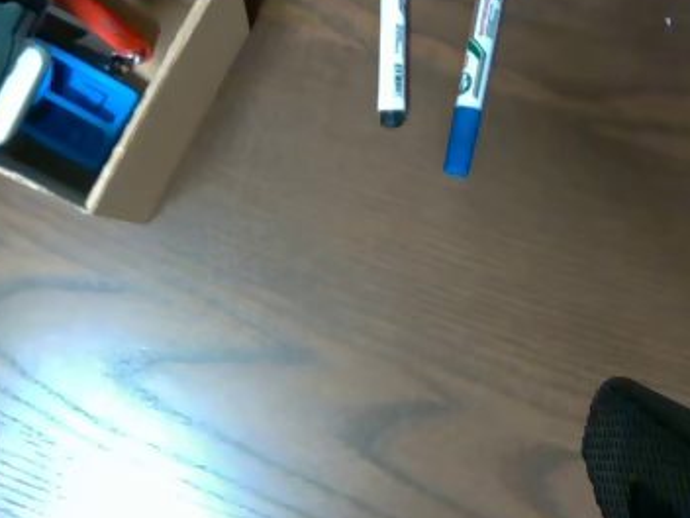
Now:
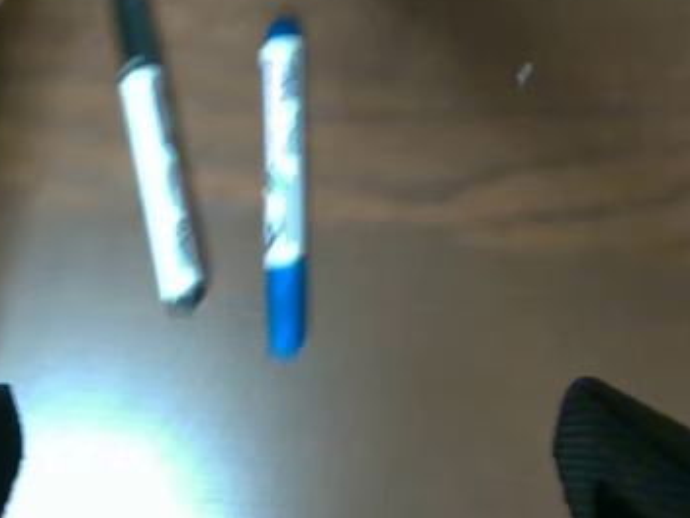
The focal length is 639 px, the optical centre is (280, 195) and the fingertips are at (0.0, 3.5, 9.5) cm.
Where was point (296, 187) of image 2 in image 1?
[486, 60]
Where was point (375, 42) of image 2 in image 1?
out of view
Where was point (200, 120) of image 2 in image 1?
[422, 3]
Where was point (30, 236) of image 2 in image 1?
[289, 53]
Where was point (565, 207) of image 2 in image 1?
[681, 123]
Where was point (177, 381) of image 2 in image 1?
[371, 176]
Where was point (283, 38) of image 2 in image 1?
out of view
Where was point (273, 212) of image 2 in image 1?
[470, 70]
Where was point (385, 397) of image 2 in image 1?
[519, 226]
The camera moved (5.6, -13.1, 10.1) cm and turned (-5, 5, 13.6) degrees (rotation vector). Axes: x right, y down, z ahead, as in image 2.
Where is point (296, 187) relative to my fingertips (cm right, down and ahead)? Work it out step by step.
Match in image 1: (486, 60)
Lens distortion: small
Corrected for the turn = (486, 60) rotated by (5, -5, -13.6) degrees = (387, -34)
Parallax in y = -34 − 187 = -221 px
Pixels from centre = -34 − 195 = -229 px
Depth = (focal length × move down − pixels from centre × move ahead) ÷ parallax = (639 × (-13.1) − (-229) × 10.1) ÷ (-221) = (-8370.9 − (-2312.9)) ÷ (-221) = -6058 ÷ (-221) = 27.4 cm
Right of the camera = (x − centre x) × depth ÷ focal length = (296 − 280) × 27.4 ÷ 639 = 0.7 cm
Down from the camera = (y − centre y) × depth ÷ focal length = (187 − 195) × 27.4 ÷ 639 = -0.3 cm
Offset = (right, down, depth) − fingertips = (0.7, -0.3, 27.4) − (0.0, 3.5, 9.5) = (0.7, -3.8, 17.9) cm
Would closing now pinch that exact spot? no
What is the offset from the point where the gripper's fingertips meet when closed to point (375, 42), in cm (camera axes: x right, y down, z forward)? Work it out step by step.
Match in image 1: out of view, so can't triangulate
Depth by eye ≈ 28.2 cm
Right of the camera = (x − centre x) × depth ÷ focal length = (375 − 280) × 28.2 ÷ 639 = 4.2 cm
Down from the camera = (y − centre y) × depth ÷ focal length = (42 − 195) × 28.2 ÷ 639 = -6.8 cm
Offset = (right, down, depth) − fingertips = (4.2, -6.8, 28.2) − (0.0, 3.5, 9.5) = (4.2, -10.3, 18.7) cm
Would closing now pinch that exact spot? no
